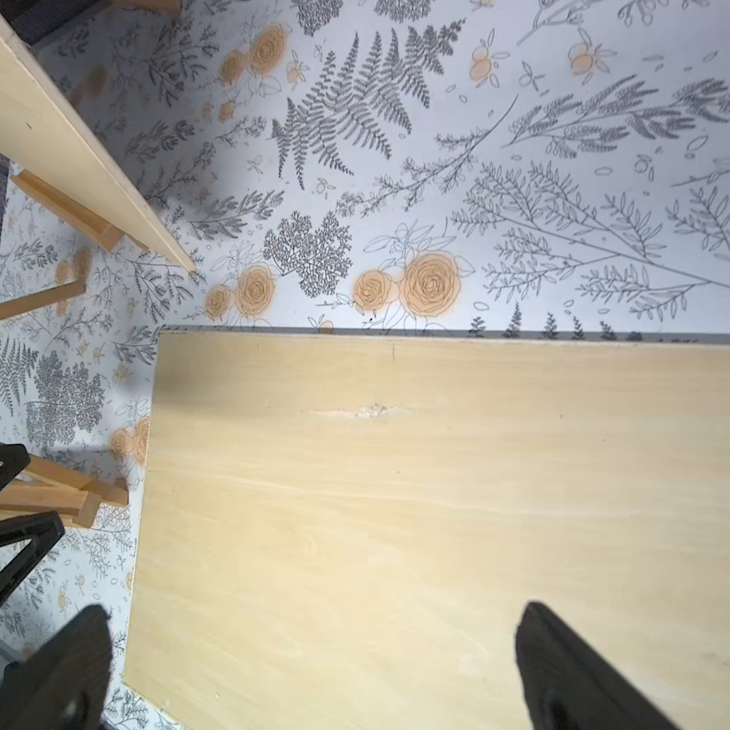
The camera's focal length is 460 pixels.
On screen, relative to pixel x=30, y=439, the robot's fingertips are lower.
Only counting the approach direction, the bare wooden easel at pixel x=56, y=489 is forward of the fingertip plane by 25.3 cm.
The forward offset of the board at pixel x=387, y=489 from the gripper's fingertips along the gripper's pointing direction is 16.6 cm.
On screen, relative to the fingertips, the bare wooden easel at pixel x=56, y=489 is higher.
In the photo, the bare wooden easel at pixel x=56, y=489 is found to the left of the gripper.
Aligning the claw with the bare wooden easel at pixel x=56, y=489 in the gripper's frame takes 22.8 cm to the left and 18.1 cm down.
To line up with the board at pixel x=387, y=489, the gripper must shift right.
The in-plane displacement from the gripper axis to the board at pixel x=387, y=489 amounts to 4.7 cm to the right and 10.5 cm down.
